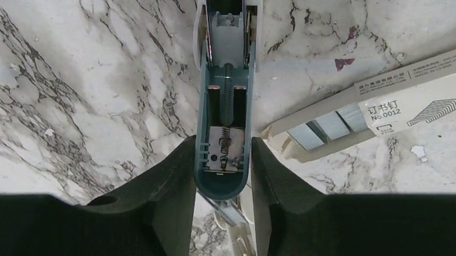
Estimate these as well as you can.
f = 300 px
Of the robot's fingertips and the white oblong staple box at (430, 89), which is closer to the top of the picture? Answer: The white oblong staple box at (430, 89)
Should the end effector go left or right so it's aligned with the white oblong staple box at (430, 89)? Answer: Right
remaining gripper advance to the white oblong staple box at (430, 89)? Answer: 0.8cm
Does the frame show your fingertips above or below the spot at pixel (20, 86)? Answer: Below
